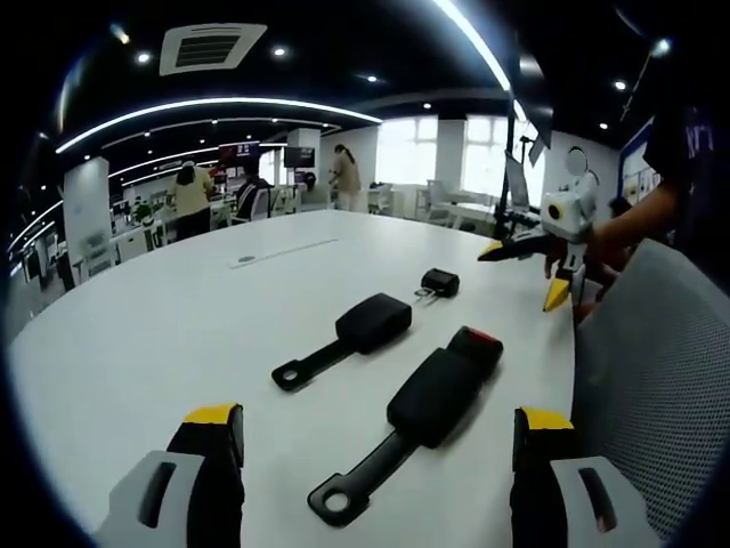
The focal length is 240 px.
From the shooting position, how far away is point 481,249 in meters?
0.627

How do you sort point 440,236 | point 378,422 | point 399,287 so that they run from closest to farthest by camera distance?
point 378,422, point 399,287, point 440,236

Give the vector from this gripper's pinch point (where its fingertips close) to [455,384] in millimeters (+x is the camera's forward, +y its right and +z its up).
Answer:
(54, 58, -13)

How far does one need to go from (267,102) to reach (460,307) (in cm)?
519.9

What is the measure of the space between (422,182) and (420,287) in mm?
4763

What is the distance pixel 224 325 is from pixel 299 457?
8.35 inches

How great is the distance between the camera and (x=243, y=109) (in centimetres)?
335.2

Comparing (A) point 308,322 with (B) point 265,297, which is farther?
(B) point 265,297

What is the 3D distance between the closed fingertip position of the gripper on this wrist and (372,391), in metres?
0.091

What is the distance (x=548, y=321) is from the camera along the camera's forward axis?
0.303 meters

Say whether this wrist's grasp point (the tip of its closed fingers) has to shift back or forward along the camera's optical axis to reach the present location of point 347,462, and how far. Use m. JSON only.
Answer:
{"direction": "forward", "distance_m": 0.022}

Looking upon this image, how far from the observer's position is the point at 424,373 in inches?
7.12

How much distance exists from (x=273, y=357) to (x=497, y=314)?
11.85 inches

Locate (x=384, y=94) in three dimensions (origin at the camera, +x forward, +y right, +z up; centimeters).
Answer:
(353.0, 17.4, 382.3)

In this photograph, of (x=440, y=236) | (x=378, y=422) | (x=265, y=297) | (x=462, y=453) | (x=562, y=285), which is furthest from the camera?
(x=440, y=236)

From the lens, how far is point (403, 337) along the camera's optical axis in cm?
27.2

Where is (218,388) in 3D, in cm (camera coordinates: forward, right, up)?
(18.2, -15.1, -9.4)

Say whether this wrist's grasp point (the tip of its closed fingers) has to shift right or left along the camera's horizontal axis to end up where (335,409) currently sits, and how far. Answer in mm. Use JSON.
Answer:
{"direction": "left", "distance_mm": 37}

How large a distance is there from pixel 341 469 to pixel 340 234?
63.8cm

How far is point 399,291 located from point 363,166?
578.8cm

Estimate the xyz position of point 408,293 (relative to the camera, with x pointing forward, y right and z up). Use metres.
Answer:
(0.368, 0.051, -0.004)

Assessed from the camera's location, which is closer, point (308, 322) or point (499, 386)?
point (499, 386)

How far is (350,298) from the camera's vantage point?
1.144 feet

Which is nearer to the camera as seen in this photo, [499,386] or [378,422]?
[378,422]

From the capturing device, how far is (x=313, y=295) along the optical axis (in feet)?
1.171

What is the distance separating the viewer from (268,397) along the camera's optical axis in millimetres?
184

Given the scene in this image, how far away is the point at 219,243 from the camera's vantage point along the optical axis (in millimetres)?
640
